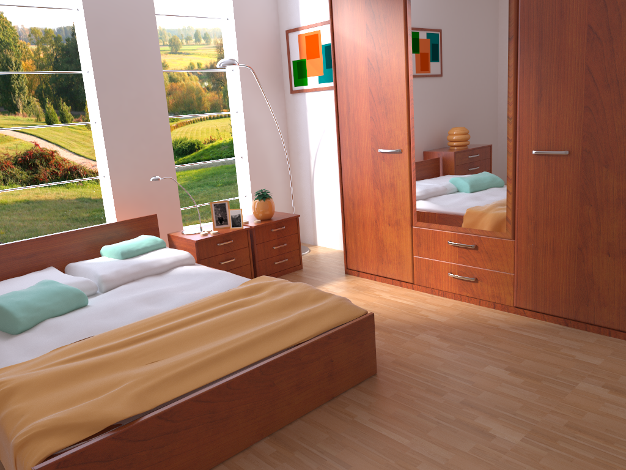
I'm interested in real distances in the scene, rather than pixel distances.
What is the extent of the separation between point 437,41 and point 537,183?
97cm

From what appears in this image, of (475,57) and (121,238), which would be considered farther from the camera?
(121,238)

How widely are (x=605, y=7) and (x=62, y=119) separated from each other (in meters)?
4.89

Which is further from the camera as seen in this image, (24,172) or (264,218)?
(24,172)

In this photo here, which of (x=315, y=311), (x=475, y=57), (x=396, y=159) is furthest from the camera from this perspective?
(x=396, y=159)

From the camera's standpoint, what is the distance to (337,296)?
258cm

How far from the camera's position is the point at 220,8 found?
14.4 feet

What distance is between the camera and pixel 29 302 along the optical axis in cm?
253

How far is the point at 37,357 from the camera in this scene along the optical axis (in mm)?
2151

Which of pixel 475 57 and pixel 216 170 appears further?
pixel 216 170

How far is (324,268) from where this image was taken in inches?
164

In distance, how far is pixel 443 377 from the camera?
95.0 inches

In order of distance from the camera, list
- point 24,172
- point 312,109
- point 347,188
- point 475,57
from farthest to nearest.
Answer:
1. point 24,172
2. point 312,109
3. point 347,188
4. point 475,57

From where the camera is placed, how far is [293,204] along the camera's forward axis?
15.5 feet

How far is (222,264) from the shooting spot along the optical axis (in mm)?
3655

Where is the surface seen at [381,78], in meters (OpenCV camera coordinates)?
(0.43, -0.97, 3.38)

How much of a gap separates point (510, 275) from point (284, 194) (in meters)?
2.38

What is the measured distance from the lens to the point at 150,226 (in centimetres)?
376

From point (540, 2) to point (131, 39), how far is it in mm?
2635

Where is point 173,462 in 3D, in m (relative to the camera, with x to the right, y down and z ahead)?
(-0.46, 0.75, 1.79)

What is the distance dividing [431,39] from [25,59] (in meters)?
4.07

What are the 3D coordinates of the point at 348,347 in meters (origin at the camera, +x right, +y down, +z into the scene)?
(0.15, 0.48, 2.33)

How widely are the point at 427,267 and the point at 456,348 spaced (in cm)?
83
